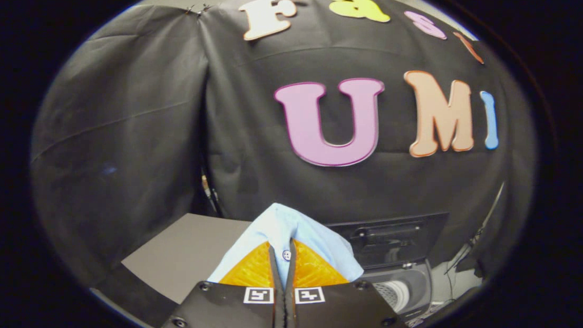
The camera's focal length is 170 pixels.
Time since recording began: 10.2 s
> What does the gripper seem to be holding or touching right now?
It seems to be touching a piece of light blue fabric.
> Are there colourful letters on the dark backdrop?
Yes, there are several colourful letters on it.
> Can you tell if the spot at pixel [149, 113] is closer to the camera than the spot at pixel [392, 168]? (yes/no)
Yes
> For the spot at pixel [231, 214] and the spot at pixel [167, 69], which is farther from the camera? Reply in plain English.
The spot at pixel [231, 214] lies farther out.
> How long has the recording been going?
10.2 seconds
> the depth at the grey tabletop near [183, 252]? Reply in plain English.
Depth: 26.5 cm.
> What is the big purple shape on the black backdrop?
A letter U
